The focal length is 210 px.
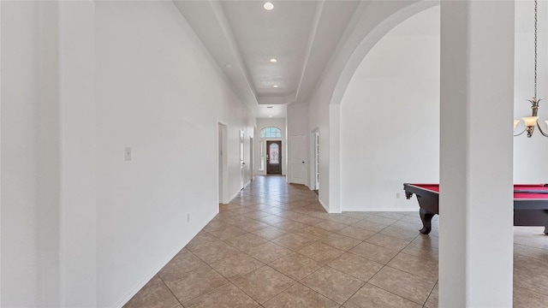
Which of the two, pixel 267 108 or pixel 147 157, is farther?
pixel 267 108

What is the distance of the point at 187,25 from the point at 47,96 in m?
2.35

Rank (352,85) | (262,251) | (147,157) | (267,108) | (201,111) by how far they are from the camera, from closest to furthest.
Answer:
(147,157), (262,251), (201,111), (352,85), (267,108)

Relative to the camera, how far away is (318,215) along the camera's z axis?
14.1 feet

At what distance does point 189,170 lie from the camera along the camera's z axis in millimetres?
3047

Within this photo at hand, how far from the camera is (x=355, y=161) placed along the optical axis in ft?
15.0

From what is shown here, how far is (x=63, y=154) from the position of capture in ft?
3.52

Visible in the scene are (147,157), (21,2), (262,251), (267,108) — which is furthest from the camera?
(267,108)

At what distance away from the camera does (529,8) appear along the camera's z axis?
286 cm

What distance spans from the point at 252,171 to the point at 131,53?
8271 millimetres

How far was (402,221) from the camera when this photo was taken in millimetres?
3887

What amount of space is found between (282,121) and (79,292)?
1105cm

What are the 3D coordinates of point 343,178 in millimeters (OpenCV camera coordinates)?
(1562, 546, 4598)

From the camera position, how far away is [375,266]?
7.68 feet

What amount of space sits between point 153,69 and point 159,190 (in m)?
1.30

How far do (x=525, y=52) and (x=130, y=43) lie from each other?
633 cm

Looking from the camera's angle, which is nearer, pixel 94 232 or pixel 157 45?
pixel 94 232

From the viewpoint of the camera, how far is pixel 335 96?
4191 mm

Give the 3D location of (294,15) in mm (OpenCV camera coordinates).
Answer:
(311, -2140, 3180)

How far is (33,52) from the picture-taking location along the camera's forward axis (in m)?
1.06

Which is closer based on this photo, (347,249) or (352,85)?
(347,249)

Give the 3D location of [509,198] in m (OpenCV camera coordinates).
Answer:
(1.26, 0.24, 1.10)

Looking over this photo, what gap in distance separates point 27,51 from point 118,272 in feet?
5.39
